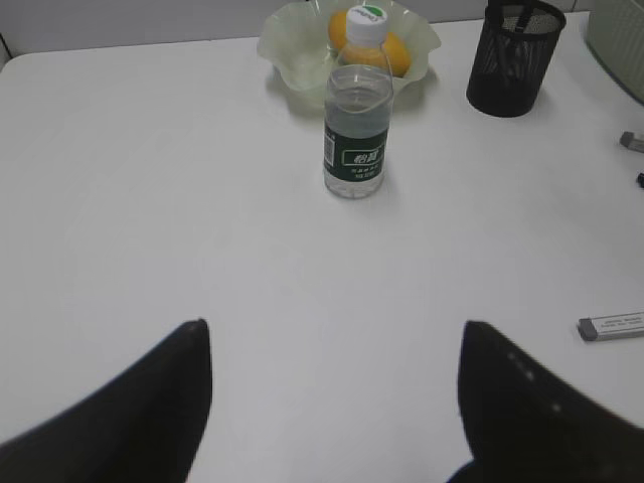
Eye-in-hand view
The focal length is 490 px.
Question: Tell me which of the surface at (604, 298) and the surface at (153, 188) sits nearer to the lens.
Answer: The surface at (604, 298)

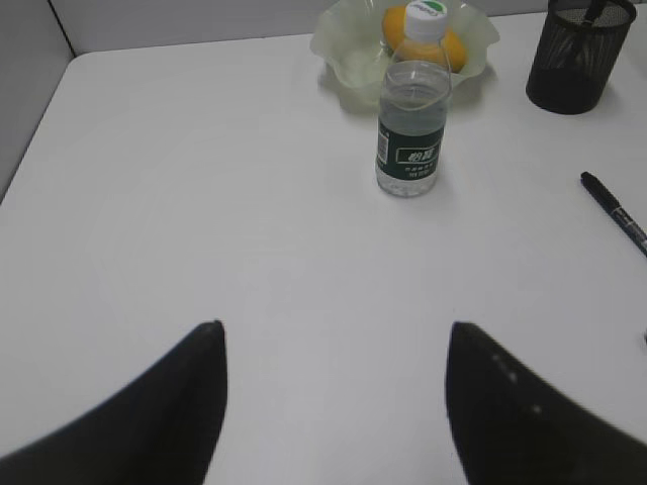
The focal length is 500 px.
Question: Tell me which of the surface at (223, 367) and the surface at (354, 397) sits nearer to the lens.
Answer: The surface at (223, 367)

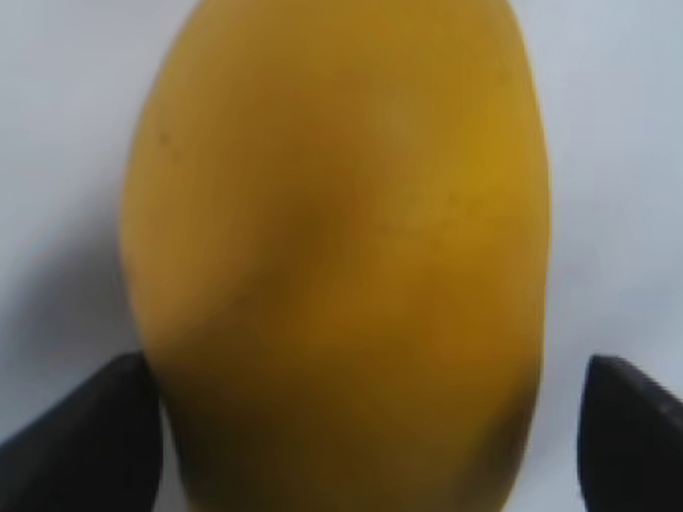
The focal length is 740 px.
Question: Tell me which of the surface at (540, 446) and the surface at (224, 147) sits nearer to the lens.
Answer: The surface at (224, 147)

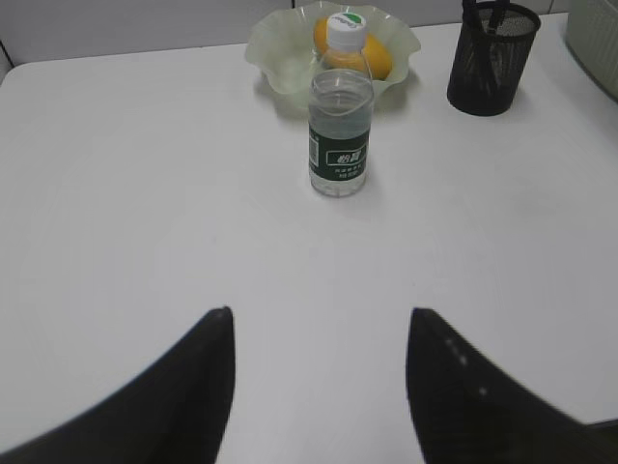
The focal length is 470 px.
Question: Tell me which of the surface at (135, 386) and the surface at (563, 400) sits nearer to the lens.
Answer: The surface at (135, 386)

